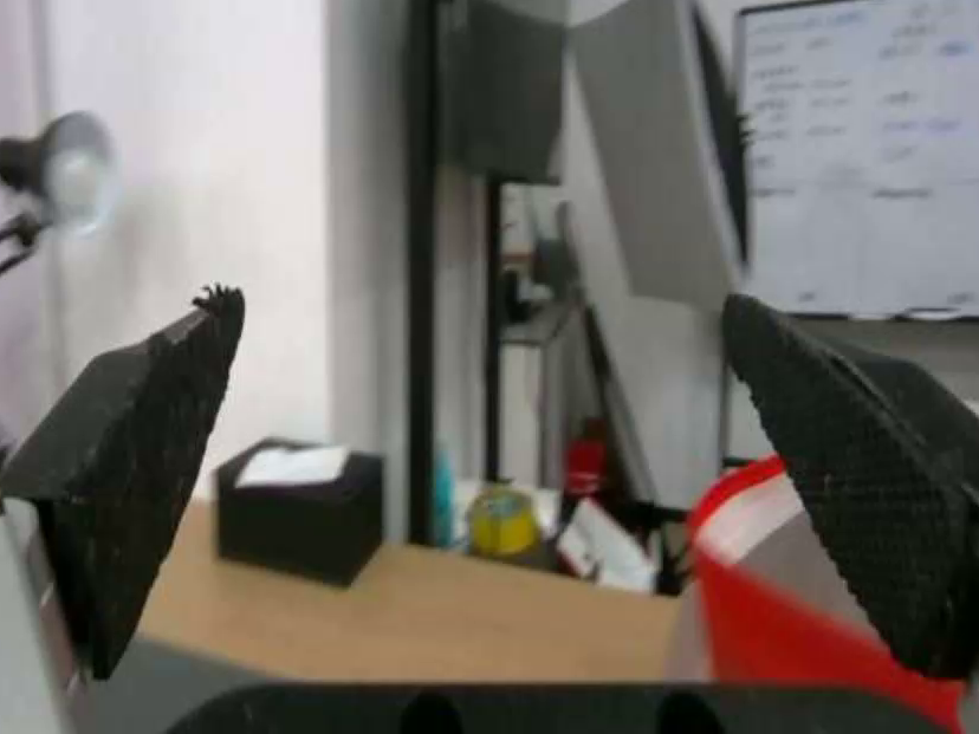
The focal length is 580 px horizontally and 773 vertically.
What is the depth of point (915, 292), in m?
2.40
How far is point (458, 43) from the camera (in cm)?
88.2
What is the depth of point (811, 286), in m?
2.51
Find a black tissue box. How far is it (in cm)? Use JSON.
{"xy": [316, 531], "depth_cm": 71.6}
